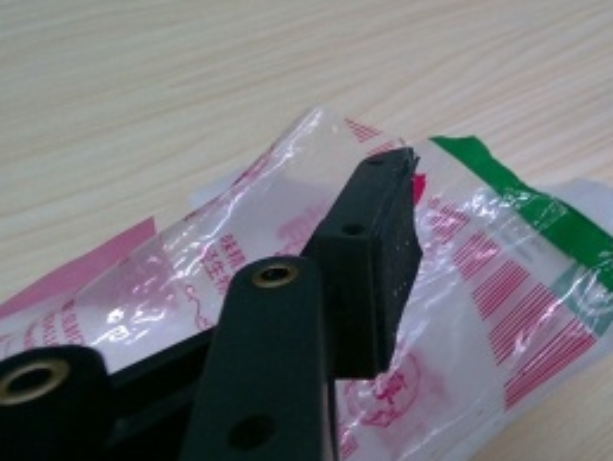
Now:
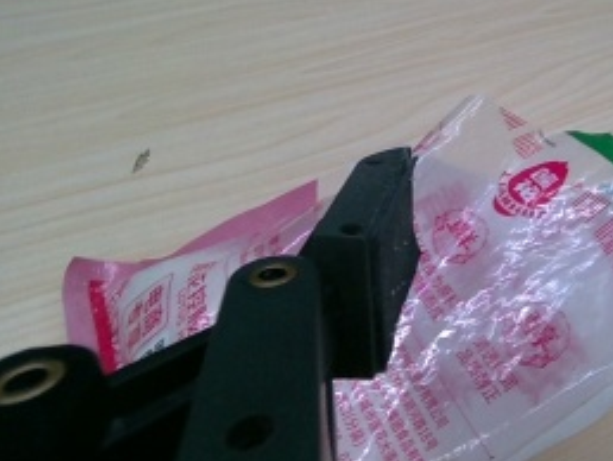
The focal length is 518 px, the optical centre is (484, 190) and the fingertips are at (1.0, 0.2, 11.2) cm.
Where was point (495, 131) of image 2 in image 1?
[343, 146]
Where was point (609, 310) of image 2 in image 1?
[463, 348]
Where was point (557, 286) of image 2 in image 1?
[410, 324]
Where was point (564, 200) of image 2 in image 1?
[423, 219]
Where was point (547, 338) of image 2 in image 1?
[394, 389]
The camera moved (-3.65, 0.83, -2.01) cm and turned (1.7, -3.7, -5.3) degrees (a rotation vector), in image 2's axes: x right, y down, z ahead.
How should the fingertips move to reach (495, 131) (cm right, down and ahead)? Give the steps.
Same point in image 1: (343, 146)
Lens distortion: small
Corrected for the turn = (343, 146) rotated by (-1.7, 3.7, 5.3) degrees = (382, 151)
Disparity in x = 382 - 495 = -113 px
Pixels from centre = 382 - 484 = -102 px
Depth = (focal length · move right - pixels from centre · move ahead) / disparity = (518 · (-3.65) - (-102) · (-2.01)) / (-113) = (-1890.7 - 205.02) / (-113) = -2095.72 / (-113) = 18.5 cm
Right of the camera = (x - centre x) · depth / focal length = (495 - 484) · 18.5 / 518 = 0.4 cm
Down from the camera = (y - centre y) · depth / focal length = (131 - 190) · 18.5 / 518 = -2.1 cm
Offset = (right, down, depth) - fingertips = (0.4, -2.1, 18.5) - (1.0, 0.2, 11.2) = (-0.6, -2.3, 7.3) cm
Between the fingers? no
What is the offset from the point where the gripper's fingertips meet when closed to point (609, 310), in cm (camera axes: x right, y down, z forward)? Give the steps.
Same point in image 1: (463, 348)
Lens distortion: small
Corrected for the turn = (463, 348) rotated by (-1.7, 3.7, 5.3) degrees = (481, 364)
Disparity in x = 481 - 609 = -128 px
Pixels from centre = 481 - 484 = -3 px
Depth = (focal length · move right - pixels from centre · move ahead) / disparity = (518 · (-3.65) - (-3) · (-2.01)) / (-128) = (-1890.7 - 6.03) / (-128) = -1896.73 / (-128) = 14.8 cm
Right of the camera = (x - centre x) · depth / focal length = (609 - 484) · 14.8 / 518 = 3.6 cm
Down from the camera = (y - centre y) · depth / focal length = (310 - 190) · 14.8 / 518 = 3.4 cm
Offset = (right, down, depth) - fingertips = (3.6, 3.4, 14.8) - (1.0, 0.2, 11.2) = (2.6, 3.2, 3.6) cm
Between the fingers? no
